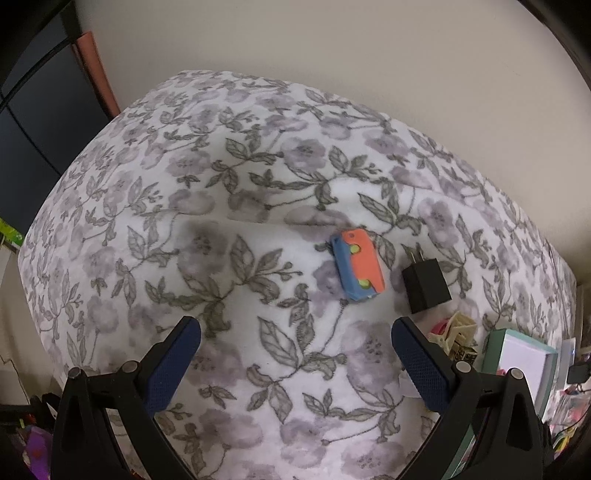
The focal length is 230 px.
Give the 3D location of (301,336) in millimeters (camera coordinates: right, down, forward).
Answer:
(7, 80, 209)

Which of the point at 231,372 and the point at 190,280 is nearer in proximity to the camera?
the point at 231,372

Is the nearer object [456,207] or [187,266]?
[187,266]

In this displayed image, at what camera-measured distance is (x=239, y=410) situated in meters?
0.179

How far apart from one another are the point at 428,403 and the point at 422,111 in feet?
1.429

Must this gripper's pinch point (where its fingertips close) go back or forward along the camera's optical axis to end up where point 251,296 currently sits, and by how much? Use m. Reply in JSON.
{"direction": "forward", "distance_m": 0.091}

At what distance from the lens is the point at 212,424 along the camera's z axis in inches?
6.70

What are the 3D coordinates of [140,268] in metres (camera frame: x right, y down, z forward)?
(-0.185, 0.018, 0.227)

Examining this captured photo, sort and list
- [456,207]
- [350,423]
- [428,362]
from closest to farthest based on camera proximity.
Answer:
[428,362] < [350,423] < [456,207]

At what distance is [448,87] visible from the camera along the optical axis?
0.237 meters

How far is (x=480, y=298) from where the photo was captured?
0.222 m

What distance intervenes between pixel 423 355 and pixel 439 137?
16.43 inches

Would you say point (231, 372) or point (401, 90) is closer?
point (231, 372)

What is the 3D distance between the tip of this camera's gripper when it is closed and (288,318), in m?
0.090

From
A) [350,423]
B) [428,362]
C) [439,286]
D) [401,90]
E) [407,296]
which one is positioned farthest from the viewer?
[401,90]

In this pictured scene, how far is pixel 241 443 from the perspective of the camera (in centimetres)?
16.4

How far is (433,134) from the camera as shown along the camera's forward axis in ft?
1.058

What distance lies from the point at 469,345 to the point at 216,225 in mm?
308

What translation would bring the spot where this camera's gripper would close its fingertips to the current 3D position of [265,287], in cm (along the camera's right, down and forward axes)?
(-2.9, 0.0, 9.5)

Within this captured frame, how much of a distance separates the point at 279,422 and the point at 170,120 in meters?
0.500

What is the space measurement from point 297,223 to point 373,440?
257 millimetres

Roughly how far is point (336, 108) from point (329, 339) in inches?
14.55

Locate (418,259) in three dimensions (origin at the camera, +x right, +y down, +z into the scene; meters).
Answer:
(0.147, 0.007, 0.240)

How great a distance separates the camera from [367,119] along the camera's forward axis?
0.329 metres

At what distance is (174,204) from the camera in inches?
10.25

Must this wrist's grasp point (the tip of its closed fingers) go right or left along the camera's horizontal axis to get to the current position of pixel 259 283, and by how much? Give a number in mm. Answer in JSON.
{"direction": "left", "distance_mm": 36}

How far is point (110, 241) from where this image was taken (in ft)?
0.786
